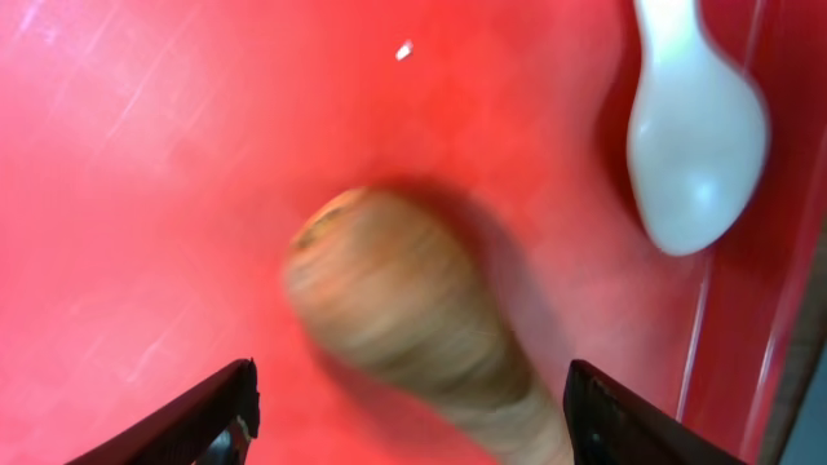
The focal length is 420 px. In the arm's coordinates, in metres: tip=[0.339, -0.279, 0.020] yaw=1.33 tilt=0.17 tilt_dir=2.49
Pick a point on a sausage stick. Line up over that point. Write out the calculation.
Sausage stick: pixel (414, 337)
Going straight down, the gripper lands at: (406, 344)
Error right in the image ~ 0.002 m
Error up in the image ~ 0.001 m
Image right, in the arm's axes = (cos(yaw), sin(yaw)) = (cos(1.33), sin(1.33)) = (0.238, 0.971)
Image up, in the arm's axes = (-sin(yaw), cos(yaw)) = (-0.971, 0.238)
Move = error right * image right + error up * image up = 0.002 * (0.238, 0.971) + 0.001 * (-0.971, 0.238) = (0.000, 0.002) m
Goal = tip + move = (0.339, -0.279) + (0.000, 0.002) = (0.339, -0.277) m
Length of the move = sqrt(0.000**2 + 0.002**2) = 0.002 m
Lined up to begin with (within 0.02 m)? 0.002 < 0.02, so yes
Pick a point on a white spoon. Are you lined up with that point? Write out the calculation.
White spoon: pixel (697, 142)
Going straight down, the gripper lands at: (406, 344)
Error right in the image ~ 0.070 m
Error up in the image ~ 0.052 m
Image right, in the arm's axes = (cos(yaw), sin(yaw)) = (cos(1.33), sin(1.33)) = (0.238, 0.971)
Image up, in the arm's axes = (-sin(yaw), cos(yaw)) = (-0.971, 0.238)
Move = error right * image right + error up * image up = 0.070 * (0.238, 0.971) + 0.052 * (-0.971, 0.238) = (-0.034, 0.080) m
Goal = tip + move = (0.339, -0.279) + (-0.034, 0.080) = (0.305, -0.199) m
Length of the move = sqrt((-0.034)**2 + 0.080**2) = 0.087 m
Lined up (within 0.02 m)? 0.087 >= 0.02, so no
